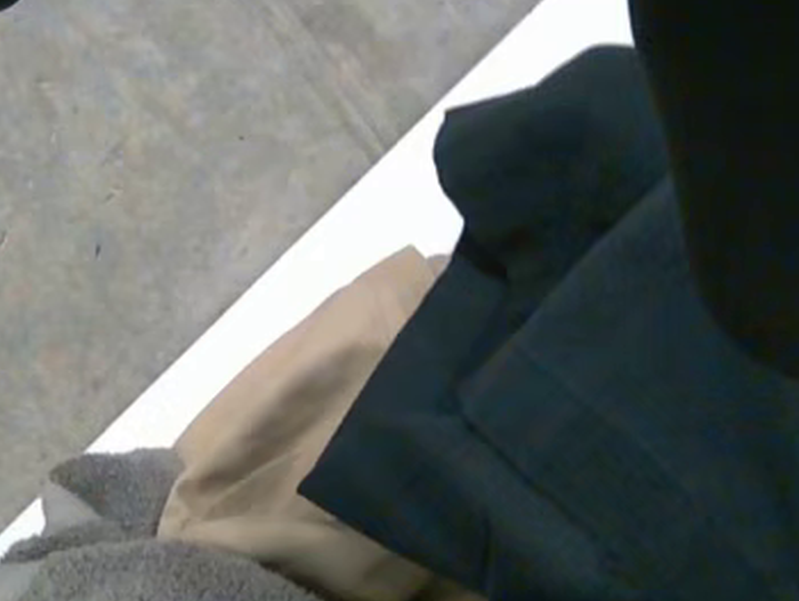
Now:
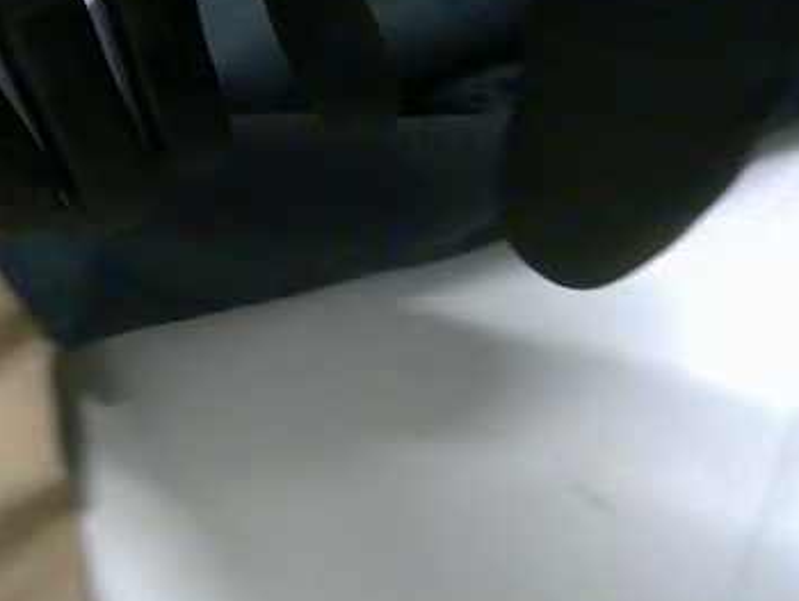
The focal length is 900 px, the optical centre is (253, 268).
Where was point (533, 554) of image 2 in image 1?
out of view
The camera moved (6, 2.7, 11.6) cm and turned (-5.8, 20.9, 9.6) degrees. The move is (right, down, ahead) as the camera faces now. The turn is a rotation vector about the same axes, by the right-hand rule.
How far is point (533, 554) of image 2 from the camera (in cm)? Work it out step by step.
Match in image 1: out of view, so can't triangulate
Depth ~ 14.2 cm
